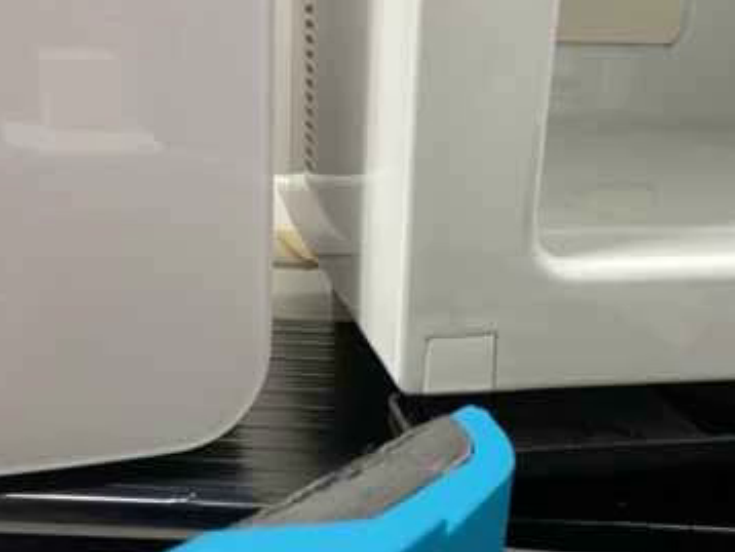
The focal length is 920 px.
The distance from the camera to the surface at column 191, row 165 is 9.4 inches.
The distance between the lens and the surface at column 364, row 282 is 10.7 inches.
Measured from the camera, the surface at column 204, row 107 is 9.3 inches away.
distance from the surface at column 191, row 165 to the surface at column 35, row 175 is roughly 1.5 inches
